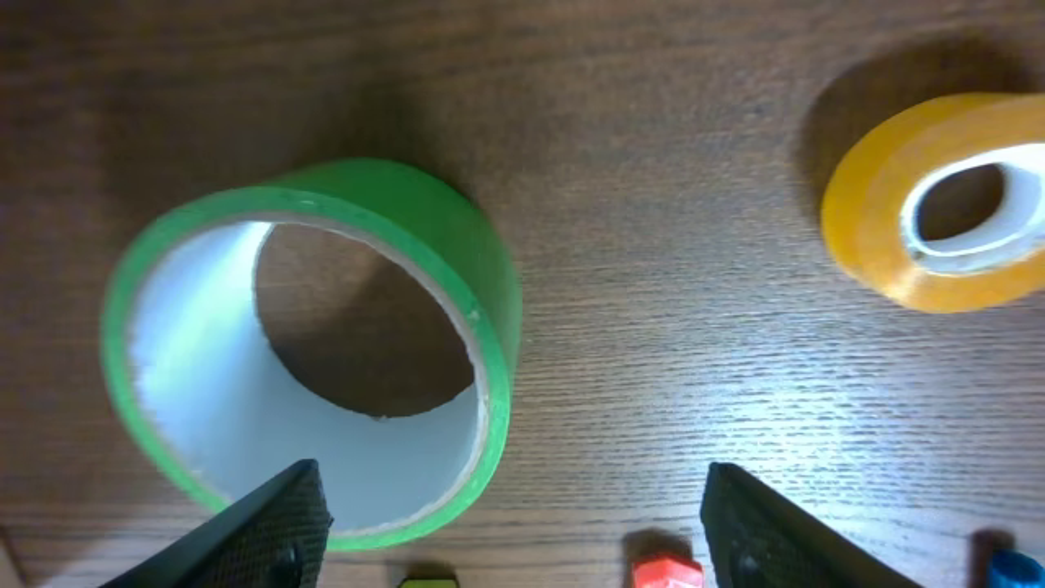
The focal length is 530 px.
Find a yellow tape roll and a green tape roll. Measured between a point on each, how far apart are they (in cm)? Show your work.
Yellow tape roll: at (964, 271), depth ~ 12.8 cm
Green tape roll: at (222, 417), depth ~ 13.7 cm
Gap in the image plane ~ 19.0 cm
Depth gap = 13.7 - 12.8 = 0.9 cm
Total distance = sqrt(gap in the image plane**2 + depth gap**2) = sqrt(19.0**2 + 0.9**2) = 19.0 cm
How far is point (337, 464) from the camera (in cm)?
15.0
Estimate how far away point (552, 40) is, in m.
0.133
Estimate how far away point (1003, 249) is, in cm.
12.8
